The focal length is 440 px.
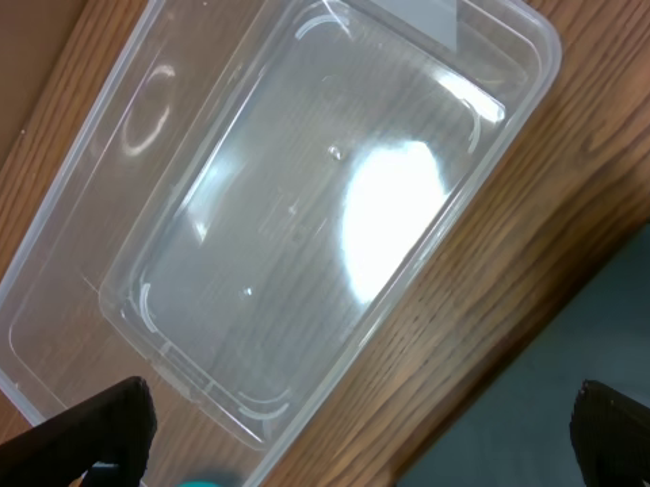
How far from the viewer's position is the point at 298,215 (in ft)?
1.032

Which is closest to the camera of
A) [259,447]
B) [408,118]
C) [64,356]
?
[408,118]

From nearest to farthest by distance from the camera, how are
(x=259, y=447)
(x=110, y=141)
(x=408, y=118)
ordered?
(x=110, y=141)
(x=408, y=118)
(x=259, y=447)

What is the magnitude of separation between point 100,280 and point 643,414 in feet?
1.237

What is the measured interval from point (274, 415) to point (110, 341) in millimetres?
154

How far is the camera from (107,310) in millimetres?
370

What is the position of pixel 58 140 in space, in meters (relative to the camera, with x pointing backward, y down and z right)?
(-0.382, -0.087, -0.221)

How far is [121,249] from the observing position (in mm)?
355

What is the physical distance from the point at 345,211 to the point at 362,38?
0.117 meters

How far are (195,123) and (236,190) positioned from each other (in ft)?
0.184

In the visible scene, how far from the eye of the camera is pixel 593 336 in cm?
25.9

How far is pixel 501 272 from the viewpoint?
0.276m

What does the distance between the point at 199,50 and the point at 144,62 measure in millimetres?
68

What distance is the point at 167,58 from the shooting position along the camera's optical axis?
28.2 centimetres

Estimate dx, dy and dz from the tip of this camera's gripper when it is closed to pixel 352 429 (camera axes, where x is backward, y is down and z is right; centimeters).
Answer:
(-22.0, 9.9, 1.3)

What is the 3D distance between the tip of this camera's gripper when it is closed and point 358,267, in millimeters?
210

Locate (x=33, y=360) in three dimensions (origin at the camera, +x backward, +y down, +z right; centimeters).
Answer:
(-28.6, 7.3, -18.0)

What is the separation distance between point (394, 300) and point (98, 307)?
0.806 ft

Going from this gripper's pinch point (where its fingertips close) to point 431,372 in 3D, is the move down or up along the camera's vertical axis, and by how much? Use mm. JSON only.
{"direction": "down", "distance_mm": 54}

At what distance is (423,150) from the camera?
0.284 m

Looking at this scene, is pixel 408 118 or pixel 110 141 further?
pixel 408 118

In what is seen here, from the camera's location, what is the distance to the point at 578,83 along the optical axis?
0.254 m

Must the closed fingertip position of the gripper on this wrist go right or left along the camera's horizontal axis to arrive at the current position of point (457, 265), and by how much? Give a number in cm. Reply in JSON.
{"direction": "right", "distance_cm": 8.0}

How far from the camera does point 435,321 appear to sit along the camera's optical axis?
0.291 meters

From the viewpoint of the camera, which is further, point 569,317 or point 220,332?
point 220,332

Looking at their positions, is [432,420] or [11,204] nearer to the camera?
[432,420]

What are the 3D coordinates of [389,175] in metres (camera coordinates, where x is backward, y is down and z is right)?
(-0.292, -0.046, 0.044)
